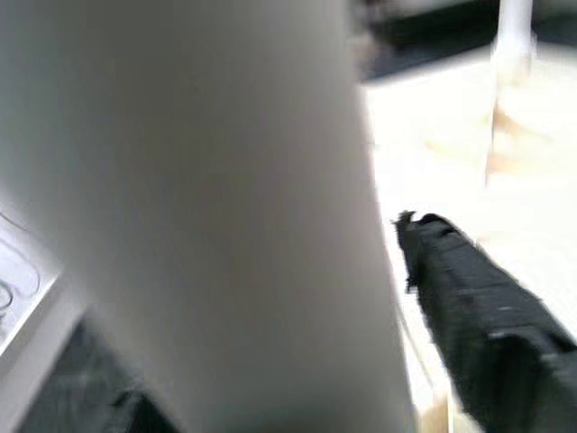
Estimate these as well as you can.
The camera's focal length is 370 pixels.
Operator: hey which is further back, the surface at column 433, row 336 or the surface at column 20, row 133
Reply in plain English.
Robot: Comparing how far the surface at column 433, row 336 and the surface at column 20, row 133 are from the camera, the farther is the surface at column 433, row 336.
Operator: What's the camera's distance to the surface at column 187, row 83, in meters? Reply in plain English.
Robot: From the viewpoint of this photo, the surface at column 187, row 83 is 0.043 m away.
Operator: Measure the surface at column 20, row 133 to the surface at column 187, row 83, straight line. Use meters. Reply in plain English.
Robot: Taking depth into account, the surface at column 20, row 133 and the surface at column 187, row 83 are 0.021 m apart.
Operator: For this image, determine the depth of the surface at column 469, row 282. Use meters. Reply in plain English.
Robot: The surface at column 469, row 282 is at a depth of 0.066 m.
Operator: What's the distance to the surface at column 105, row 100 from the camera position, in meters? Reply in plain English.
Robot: Seen from the camera, the surface at column 105, row 100 lies at a depth of 0.044 m.
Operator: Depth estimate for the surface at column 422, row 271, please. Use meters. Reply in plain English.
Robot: From where the picture was taken, the surface at column 422, row 271 is about 0.079 m away.
